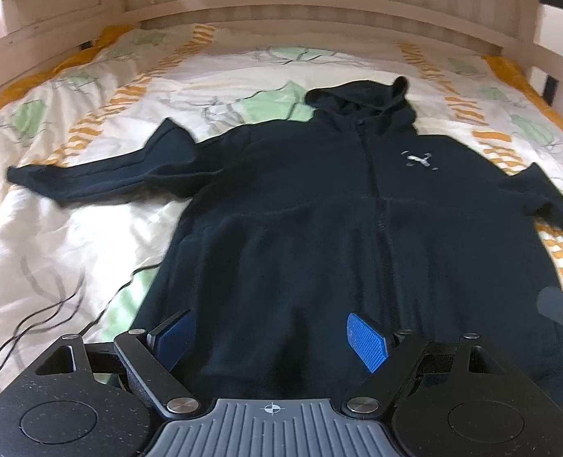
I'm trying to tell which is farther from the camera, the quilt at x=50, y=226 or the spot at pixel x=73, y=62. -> The spot at pixel x=73, y=62.
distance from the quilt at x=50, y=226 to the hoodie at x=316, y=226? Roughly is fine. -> 12 inches.
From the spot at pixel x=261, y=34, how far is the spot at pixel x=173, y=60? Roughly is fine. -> 16 inches.
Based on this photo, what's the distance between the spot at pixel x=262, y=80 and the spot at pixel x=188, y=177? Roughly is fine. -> 18 inches.
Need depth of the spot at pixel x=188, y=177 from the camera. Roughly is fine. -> 13 inches.
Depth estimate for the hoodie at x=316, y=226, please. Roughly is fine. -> 12 inches.
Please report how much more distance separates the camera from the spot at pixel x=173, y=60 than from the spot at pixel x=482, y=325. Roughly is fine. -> 25 inches.
